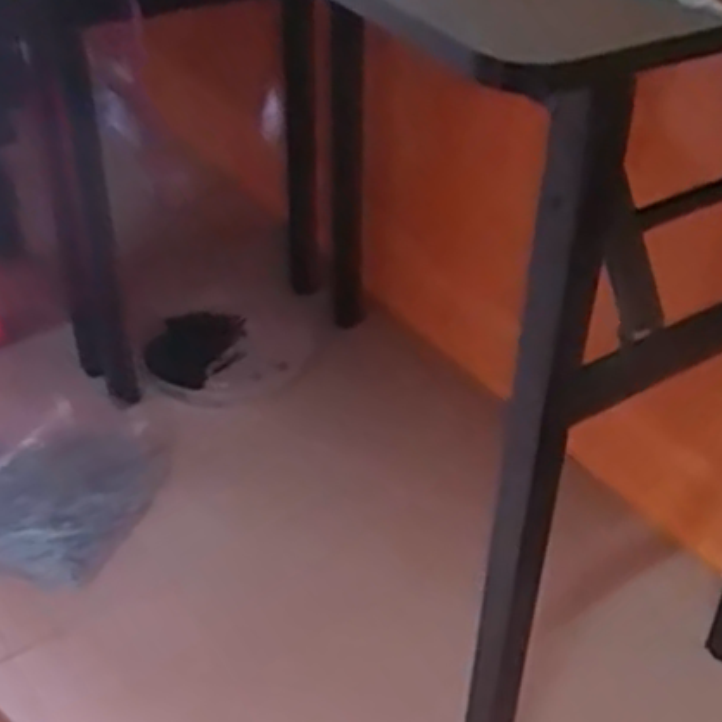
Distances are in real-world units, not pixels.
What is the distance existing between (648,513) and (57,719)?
2.281 ft

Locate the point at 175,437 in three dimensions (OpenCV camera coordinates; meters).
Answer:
(-0.244, 0.104, 1.495)

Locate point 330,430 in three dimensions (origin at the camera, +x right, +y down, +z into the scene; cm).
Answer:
(-4.2, 10.1, 159.0)

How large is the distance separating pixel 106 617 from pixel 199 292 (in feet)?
1.78

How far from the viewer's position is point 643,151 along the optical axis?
1.10m

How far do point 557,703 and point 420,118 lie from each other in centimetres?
78.2

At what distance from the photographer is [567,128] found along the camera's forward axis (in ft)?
1.77

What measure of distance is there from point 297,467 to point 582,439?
18.89 inches

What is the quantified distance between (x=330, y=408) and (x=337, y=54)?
500 millimetres

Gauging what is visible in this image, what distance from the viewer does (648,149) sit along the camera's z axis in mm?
1098

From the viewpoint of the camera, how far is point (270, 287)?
166.0cm

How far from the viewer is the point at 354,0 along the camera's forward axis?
106.0 centimetres

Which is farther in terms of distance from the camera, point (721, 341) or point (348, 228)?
point (348, 228)

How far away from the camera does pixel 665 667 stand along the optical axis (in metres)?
1.16

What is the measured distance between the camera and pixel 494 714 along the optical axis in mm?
845

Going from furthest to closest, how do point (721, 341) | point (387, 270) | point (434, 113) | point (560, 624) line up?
point (387, 270) → point (434, 113) → point (560, 624) → point (721, 341)

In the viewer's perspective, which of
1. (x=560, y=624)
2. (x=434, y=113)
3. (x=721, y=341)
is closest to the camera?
(x=721, y=341)

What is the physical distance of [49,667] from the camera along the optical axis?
1217mm

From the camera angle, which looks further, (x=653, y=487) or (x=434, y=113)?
(x=434, y=113)

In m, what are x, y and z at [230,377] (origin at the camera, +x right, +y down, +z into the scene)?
(-0.180, 0.024, 1.572)

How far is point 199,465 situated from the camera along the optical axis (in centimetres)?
150.0

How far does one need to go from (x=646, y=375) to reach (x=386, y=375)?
0.91 m

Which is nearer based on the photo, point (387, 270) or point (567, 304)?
point (567, 304)
